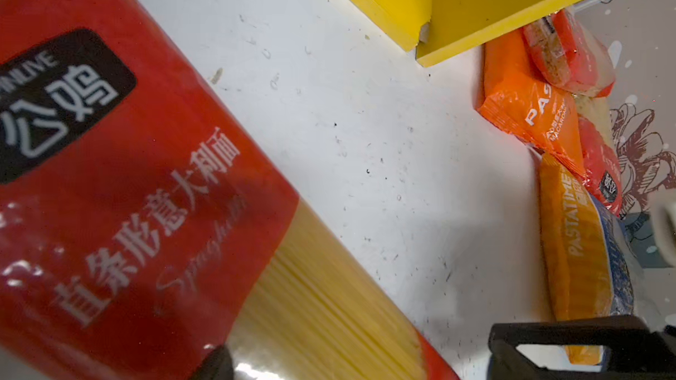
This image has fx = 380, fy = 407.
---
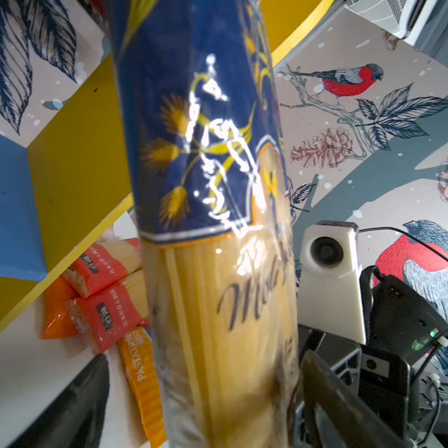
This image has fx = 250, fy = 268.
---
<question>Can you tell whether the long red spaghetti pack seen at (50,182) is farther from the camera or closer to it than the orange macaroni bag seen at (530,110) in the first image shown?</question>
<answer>closer</answer>
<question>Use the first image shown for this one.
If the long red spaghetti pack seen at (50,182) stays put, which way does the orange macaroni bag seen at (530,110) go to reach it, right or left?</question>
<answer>left</answer>
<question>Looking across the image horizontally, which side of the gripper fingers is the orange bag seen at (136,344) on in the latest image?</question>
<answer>left</answer>
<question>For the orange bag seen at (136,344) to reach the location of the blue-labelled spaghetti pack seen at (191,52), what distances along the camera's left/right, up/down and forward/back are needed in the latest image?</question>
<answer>11.4 cm to the right; 24.6 cm up; 37.8 cm back</answer>
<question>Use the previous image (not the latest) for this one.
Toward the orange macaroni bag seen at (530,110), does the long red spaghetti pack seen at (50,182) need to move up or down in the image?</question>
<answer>up</answer>
